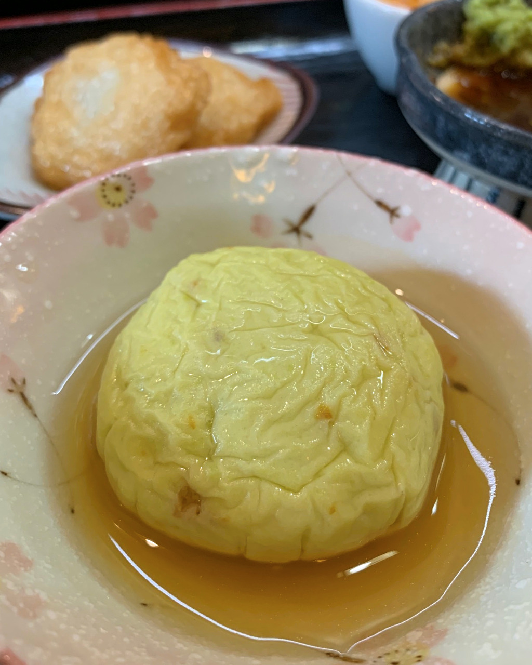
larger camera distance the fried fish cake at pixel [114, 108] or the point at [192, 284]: The fried fish cake at pixel [114, 108].
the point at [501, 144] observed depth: 18.8 cm.
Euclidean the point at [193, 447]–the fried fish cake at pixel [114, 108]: 13.5 cm.
